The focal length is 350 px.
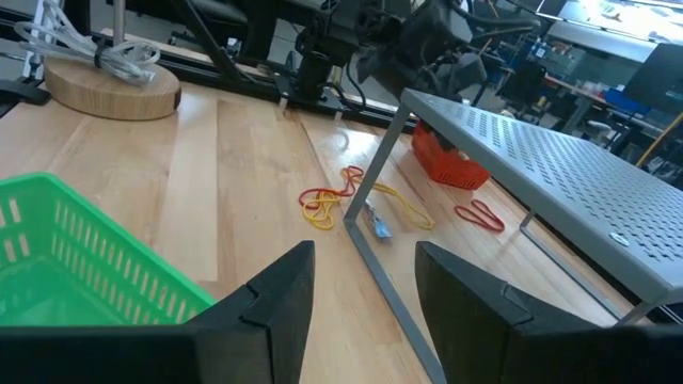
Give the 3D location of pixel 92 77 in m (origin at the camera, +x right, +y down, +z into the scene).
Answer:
(-0.276, -0.131, 0.383)

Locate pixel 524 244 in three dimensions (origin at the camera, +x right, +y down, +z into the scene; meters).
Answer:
(0.268, 0.073, 0.497)

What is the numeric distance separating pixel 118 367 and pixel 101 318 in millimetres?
215

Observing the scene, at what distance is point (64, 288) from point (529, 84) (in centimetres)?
456.4

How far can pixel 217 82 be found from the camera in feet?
1.86

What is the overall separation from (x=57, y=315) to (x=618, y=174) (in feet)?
1.49

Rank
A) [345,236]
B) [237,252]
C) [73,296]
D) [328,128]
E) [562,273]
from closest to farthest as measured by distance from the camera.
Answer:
[73,296] < [237,252] < [345,236] < [562,273] < [328,128]

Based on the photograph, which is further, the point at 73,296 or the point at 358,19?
the point at 358,19

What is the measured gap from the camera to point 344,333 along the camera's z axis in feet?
0.85

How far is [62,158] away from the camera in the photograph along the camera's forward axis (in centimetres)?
30.9

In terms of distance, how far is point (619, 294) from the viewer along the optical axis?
47.4 centimetres

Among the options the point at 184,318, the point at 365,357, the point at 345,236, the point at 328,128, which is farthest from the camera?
the point at 328,128

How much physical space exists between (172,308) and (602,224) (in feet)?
0.78

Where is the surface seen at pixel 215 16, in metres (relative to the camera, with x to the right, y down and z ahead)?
(-0.299, -0.429, 0.830)

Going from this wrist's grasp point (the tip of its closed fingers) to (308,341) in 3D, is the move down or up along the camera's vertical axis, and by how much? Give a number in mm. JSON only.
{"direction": "down", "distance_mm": 85}

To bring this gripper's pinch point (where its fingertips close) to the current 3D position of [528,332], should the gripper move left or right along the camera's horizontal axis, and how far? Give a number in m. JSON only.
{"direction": "right", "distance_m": 0.021}

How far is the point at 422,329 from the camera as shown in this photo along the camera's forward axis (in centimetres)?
29.0

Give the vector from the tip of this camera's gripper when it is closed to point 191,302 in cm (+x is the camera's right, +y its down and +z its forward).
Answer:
(-8.7, 3.8, 7.0)

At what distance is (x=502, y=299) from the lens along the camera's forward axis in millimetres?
69

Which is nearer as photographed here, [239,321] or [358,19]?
[239,321]

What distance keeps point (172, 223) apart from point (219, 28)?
72.7 centimetres

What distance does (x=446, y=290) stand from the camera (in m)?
0.09

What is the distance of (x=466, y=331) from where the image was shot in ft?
0.25

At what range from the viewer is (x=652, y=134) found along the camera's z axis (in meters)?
2.59

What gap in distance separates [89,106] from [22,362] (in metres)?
0.43

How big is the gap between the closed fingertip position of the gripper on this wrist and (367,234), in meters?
0.27

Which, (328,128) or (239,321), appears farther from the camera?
(328,128)
